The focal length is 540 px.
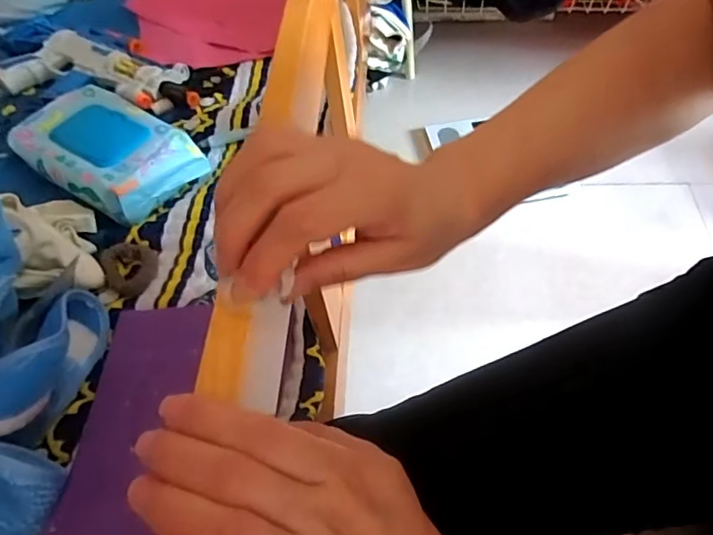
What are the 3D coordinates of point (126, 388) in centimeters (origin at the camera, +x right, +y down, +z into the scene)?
(-17.7, 9.6, 44.2)

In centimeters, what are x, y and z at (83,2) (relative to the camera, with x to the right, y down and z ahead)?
(-38.1, -37.6, 82.6)

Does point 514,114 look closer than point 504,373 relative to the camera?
Yes

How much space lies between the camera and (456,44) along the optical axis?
1.354 m

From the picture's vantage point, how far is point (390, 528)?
21.7 centimetres

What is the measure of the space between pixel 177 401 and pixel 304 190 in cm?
9.6

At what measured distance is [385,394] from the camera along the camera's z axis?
0.824m

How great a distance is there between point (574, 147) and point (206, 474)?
0.844 ft

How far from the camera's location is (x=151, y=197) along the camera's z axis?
0.544 m

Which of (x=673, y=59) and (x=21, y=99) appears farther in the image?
(x=21, y=99)

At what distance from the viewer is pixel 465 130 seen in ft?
3.718

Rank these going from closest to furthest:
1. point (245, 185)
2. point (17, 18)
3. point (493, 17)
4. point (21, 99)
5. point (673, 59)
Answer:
point (245, 185)
point (673, 59)
point (21, 99)
point (17, 18)
point (493, 17)

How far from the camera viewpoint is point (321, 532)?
197mm

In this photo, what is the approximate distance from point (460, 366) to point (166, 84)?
0.575m

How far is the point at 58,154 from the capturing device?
21.91 inches

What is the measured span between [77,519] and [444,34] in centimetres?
131.9

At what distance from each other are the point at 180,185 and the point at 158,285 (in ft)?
0.386

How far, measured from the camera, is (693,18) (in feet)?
0.950

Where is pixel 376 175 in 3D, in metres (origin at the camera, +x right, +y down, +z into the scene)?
(0.010, -0.041, 0.242)

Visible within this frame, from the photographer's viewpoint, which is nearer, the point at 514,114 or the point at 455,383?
the point at 514,114

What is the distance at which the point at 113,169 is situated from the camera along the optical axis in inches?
21.17

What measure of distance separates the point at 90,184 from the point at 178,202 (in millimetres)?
76

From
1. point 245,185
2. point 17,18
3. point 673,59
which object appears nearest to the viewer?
point 245,185
